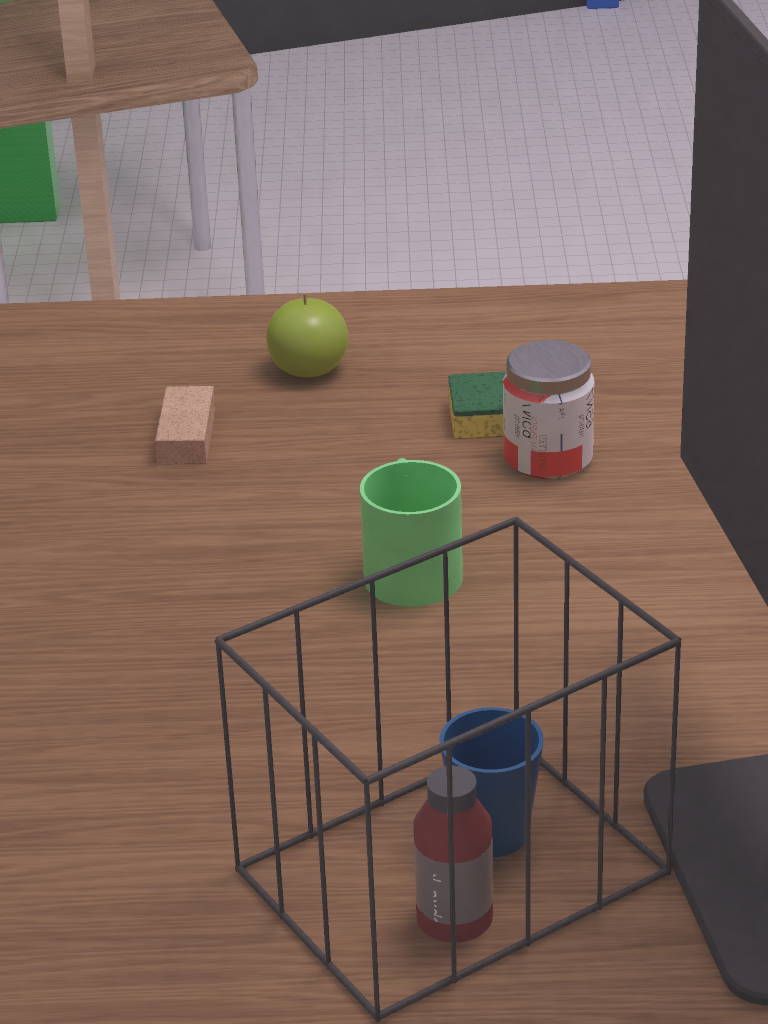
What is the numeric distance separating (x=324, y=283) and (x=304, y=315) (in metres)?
1.761

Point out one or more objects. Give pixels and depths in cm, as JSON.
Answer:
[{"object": "box", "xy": [185, 425], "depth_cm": 195.5}, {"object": "cup", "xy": [498, 770], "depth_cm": 147.8}]

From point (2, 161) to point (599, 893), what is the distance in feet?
8.882

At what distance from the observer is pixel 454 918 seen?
1404 millimetres

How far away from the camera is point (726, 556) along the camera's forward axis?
1.809 m

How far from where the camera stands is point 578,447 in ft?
6.222

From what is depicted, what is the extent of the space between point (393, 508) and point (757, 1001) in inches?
21.22

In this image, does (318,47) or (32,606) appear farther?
(318,47)

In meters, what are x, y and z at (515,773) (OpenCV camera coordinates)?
(0.083, 0.165, 1.482)

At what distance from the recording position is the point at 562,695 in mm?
1367

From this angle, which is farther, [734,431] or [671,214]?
[671,214]

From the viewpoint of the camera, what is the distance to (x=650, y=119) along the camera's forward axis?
168.26 inches

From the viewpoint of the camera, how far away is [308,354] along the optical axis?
202.4 cm

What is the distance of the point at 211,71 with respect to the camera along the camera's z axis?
3.337m

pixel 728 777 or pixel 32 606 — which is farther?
pixel 32 606

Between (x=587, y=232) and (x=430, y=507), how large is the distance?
85.34 inches

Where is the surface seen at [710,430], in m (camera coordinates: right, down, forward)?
(0.219, -0.055, 1.580)

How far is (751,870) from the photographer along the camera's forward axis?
1494 millimetres
